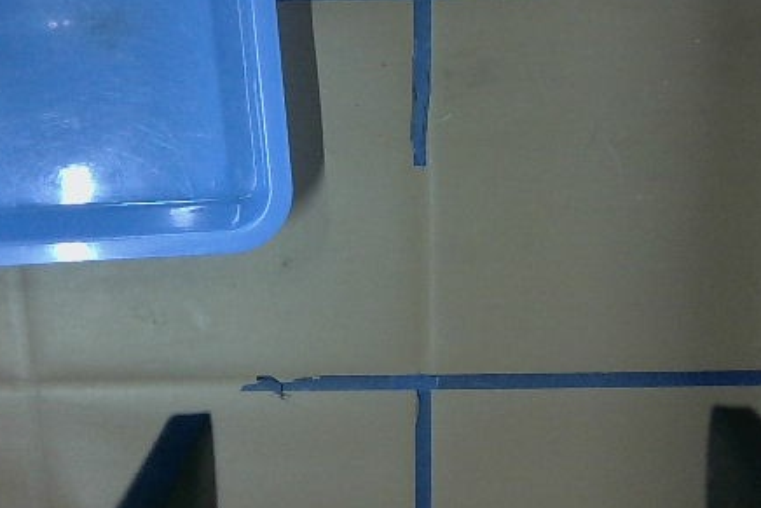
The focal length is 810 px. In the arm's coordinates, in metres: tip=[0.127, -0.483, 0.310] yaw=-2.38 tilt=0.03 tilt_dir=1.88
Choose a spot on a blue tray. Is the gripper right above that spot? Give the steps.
Blue tray: at (56, 48)
Where the gripper would land: (426, 157)
Offset right in the picture ~ -0.210 m
Offset up in the picture ~ 0.067 m
Picture right, in the arm's axes = (cos(yaw), sin(yaw)) = (cos(-2.38), sin(-2.38)) = (-0.724, -0.690)
Picture up, in the arm's axes = (-sin(yaw), cos(yaw)) = (0.690, -0.724)
Move = offset right * picture right + offset up * picture up = -0.210 * (-0.724, -0.690) + 0.067 * (0.690, -0.724) = (0.198, 0.096) m
New position = tip + move = (0.127, -0.483) + (0.198, 0.096) = (0.325, -0.387) m
Length of the move = sqrt(0.198**2 + 0.096**2) = 0.220 m
Lined up (within 0.02 m)? 0.220 >= 0.02, so no
